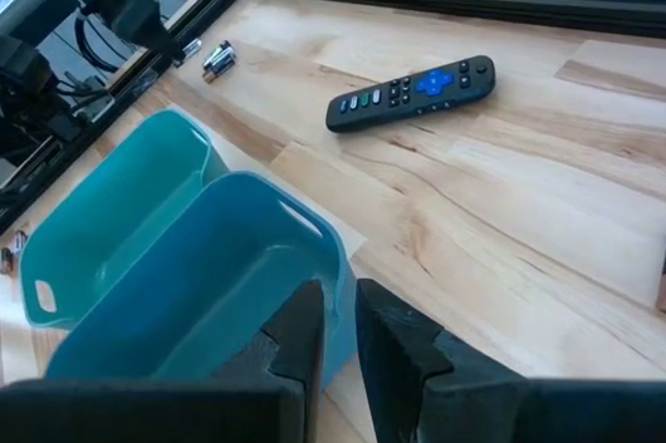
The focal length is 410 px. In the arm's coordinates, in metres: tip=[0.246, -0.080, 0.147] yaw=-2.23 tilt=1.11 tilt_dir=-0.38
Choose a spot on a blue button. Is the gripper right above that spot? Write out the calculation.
Blue button: at (435, 82)
Where the gripper would land: (458, 423)
Error right in the picture: about 0.047 m (measured parallel to the ground, though from here the point appears left of the landing spot)
Error up in the picture: about 0.240 m
Picture right, in the arm's axes = (cos(yaw), sin(yaw)) = (cos(-2.23), sin(-2.23)) = (-0.612, -0.790)
Picture up, in the arm's axes = (-sin(yaw), cos(yaw)) = (0.790, -0.612)
Move = error right * picture right + error up * picture up = 0.047 * (-0.612, -0.790) + 0.240 * (0.790, -0.612) = (0.161, -0.184) m
Goal = tip + move = (0.246, -0.080) + (0.161, -0.184) = (0.407, -0.264) m
Length of the move = sqrt(0.161^2 + (-0.184)^2) = 0.244 m
Lined up (within 0.02 m)? 0.244 >= 0.02, so no
